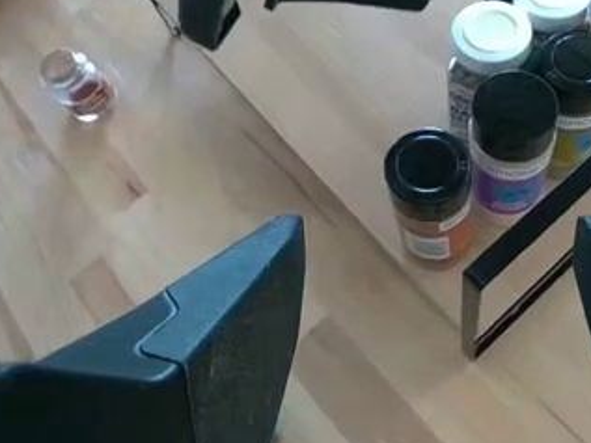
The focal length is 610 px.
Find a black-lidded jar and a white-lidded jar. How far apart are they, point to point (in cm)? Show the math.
Black-lidded jar: pixel (575, 66), depth ≈ 32.4 cm
White-lidded jar: pixel (493, 28), depth ≈ 34.2 cm
Offset in the image plane ≈ 4.7 cm
Depth offset = 34.2 - 32.4 = 1.8 cm
Total distance = √(offset in the image plane² + depth offset²) = √(4.7² + 1.8²) = 5.0 cm
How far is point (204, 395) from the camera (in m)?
0.062
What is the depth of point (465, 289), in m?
0.266
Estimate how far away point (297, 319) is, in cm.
9.8
